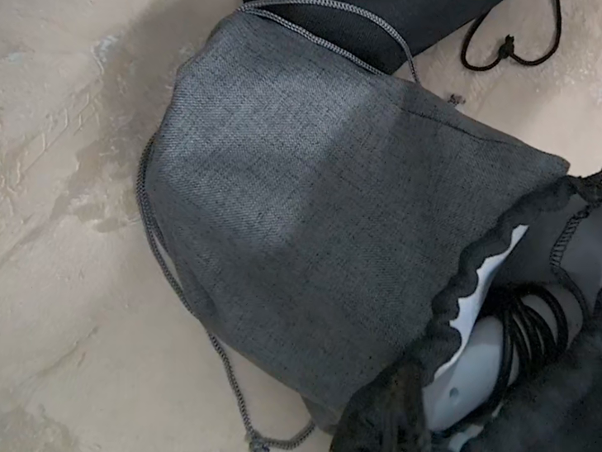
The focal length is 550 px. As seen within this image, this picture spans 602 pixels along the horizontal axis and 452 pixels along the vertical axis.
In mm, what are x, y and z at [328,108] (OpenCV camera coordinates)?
(16, -59, 293)

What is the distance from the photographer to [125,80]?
0.357 meters

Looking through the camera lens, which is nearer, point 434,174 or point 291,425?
point 434,174

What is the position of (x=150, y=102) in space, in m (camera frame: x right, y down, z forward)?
(-0.084, -0.070, 0.356)

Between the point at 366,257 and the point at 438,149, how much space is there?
0.065 meters

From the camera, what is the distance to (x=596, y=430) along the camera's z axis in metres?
0.178

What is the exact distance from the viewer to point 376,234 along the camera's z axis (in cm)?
27.9

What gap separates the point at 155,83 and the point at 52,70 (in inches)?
2.15

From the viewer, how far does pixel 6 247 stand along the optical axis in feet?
1.130

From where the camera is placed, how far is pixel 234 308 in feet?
0.974

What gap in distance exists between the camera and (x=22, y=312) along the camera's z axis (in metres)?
0.341

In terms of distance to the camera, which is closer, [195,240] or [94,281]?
[195,240]

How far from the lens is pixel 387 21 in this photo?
30.6 centimetres

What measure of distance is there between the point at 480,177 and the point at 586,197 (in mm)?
58

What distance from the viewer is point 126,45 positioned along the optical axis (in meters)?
0.359

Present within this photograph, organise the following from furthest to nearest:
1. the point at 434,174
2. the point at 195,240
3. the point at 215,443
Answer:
the point at 215,443
the point at 195,240
the point at 434,174

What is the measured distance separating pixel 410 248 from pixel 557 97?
0.184m
